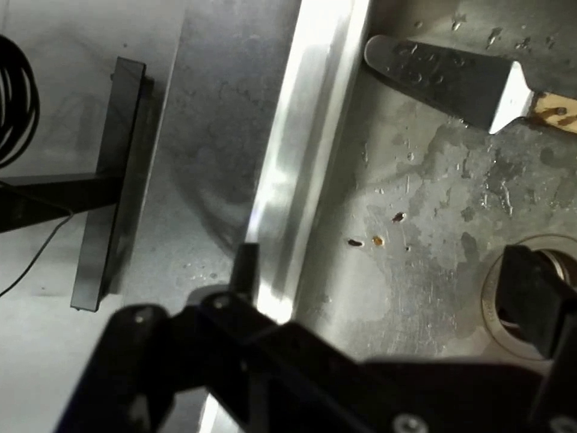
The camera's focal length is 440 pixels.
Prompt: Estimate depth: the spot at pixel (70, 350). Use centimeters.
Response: 115.5 cm

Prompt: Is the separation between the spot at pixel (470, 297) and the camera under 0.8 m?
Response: yep

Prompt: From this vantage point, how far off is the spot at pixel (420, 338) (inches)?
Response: 15.2 in

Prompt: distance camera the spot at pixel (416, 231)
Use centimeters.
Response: 37.5 cm

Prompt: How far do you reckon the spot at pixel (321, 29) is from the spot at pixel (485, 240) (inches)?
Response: 9.9 in

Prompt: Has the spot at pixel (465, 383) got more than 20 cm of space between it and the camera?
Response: nope

